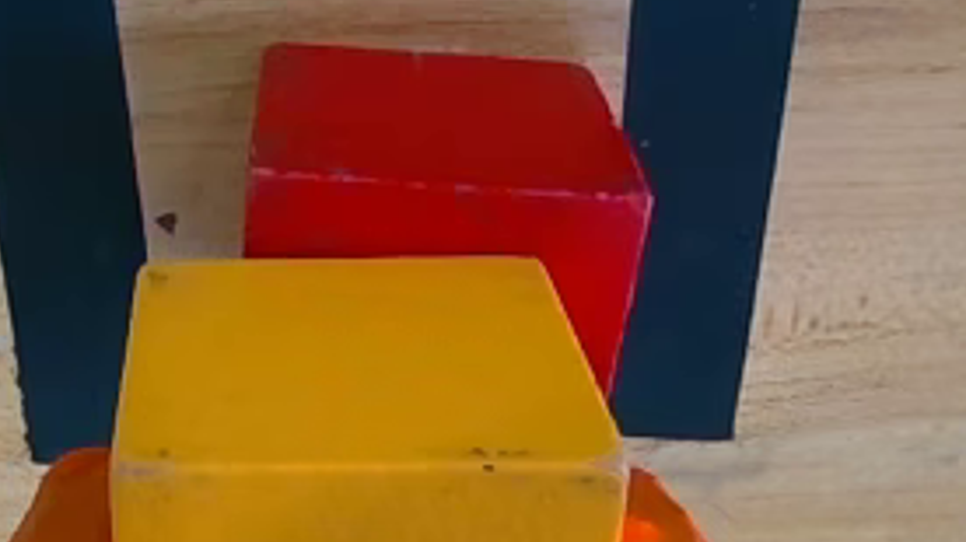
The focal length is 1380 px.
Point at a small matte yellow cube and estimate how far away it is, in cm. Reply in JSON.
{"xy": [369, 470], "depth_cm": 10.9}
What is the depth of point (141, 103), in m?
0.17
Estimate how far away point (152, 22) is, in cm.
16.7
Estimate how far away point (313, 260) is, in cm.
13.8
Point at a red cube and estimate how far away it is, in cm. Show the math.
Position in the image: (383, 155)
Endpoints: (254, 152), (640, 236)
Size in the image = √((640 - 254)² + (236 - 152)²) = 395 px
Physical size ≈ 4.0 cm
Distance = focal length · physical size / size in the image = 1380 · 4.0 / 395 = 14.0 cm
